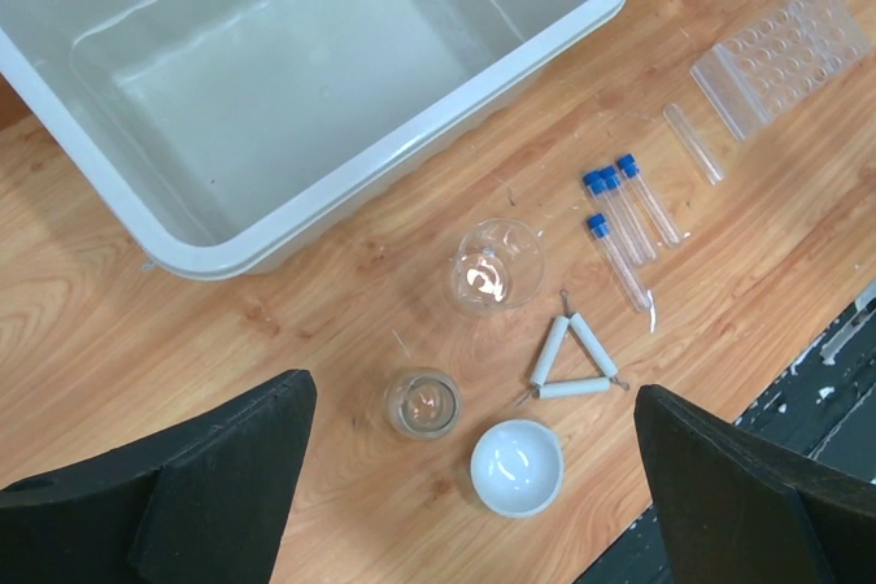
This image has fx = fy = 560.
1. After a 60 cm push forward along its pointing axis, is the end effector still shy of the white bin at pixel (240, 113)?
A) Yes B) No
B)
2. In order to align with the white bin, should the arm translate left or right?
A) right B) left
B)
